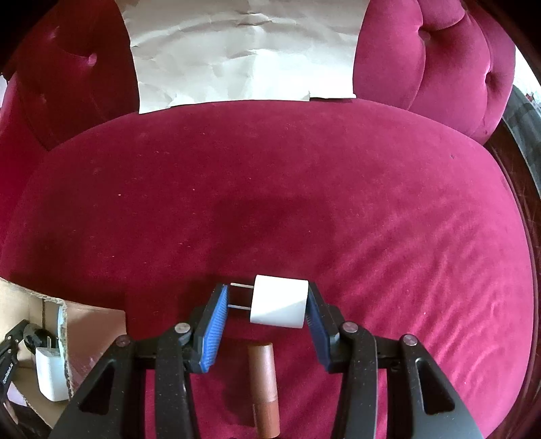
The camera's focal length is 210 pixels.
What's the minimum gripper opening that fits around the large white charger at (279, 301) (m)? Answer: 0.03 meters
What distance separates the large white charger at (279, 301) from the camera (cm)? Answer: 11 centimeters
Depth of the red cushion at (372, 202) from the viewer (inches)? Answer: 6 inches
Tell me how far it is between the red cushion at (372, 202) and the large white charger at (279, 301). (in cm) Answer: 12 centimeters
